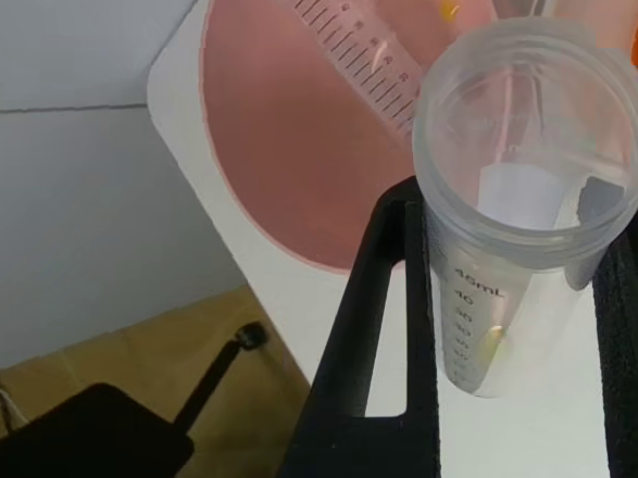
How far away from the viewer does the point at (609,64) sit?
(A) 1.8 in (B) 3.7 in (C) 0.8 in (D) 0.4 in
(B)
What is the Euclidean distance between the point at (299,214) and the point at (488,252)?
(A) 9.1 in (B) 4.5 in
(A)
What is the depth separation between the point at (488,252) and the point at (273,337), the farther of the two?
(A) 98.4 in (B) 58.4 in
(B)
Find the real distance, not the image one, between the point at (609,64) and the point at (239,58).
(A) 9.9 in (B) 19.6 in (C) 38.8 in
(A)
